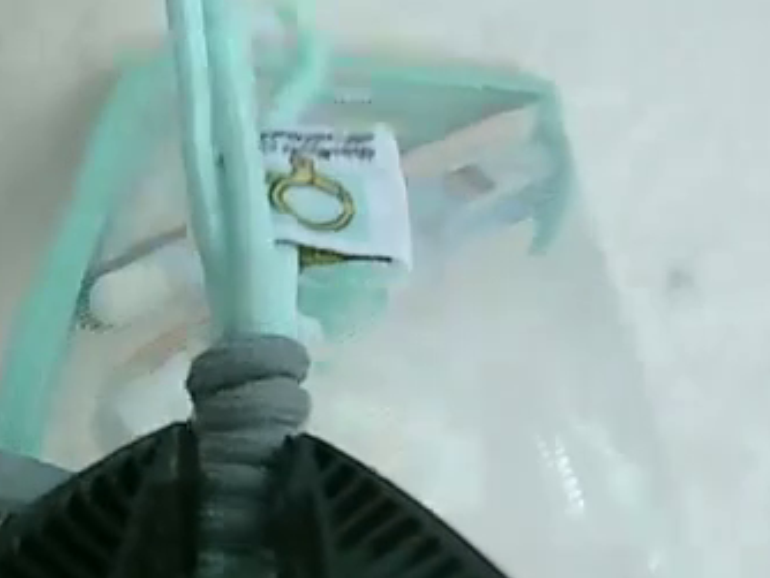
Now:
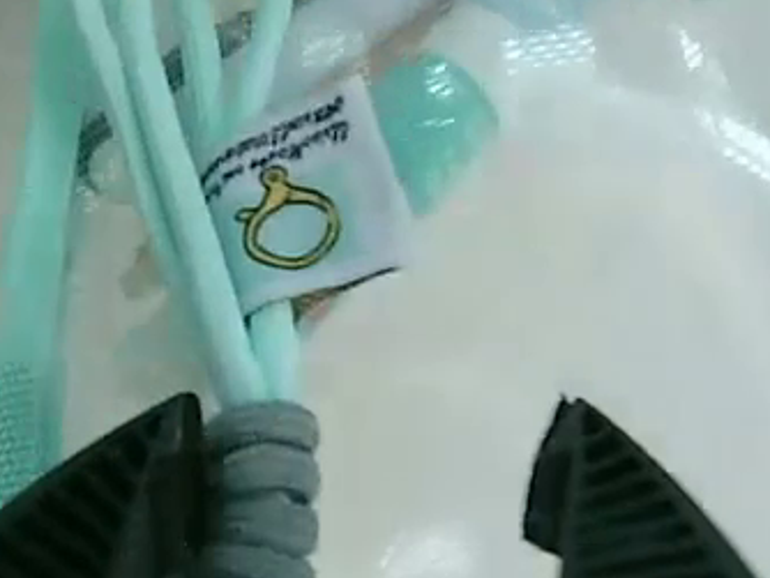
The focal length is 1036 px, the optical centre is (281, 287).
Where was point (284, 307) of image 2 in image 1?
moved
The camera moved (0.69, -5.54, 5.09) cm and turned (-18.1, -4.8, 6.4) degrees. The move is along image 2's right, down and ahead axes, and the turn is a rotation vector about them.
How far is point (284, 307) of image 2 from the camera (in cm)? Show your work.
Same point in image 1: it moved, so can't triangulate
Estimated depth ≈ 13.7 cm
